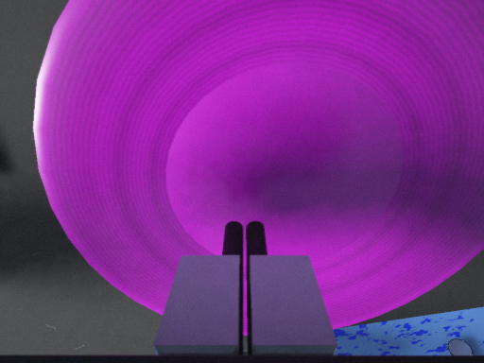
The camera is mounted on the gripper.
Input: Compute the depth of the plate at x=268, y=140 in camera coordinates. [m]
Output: 0.096 m
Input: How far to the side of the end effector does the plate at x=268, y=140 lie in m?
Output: right 0.010 m
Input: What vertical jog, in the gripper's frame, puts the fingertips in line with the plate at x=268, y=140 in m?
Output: up 0.035 m
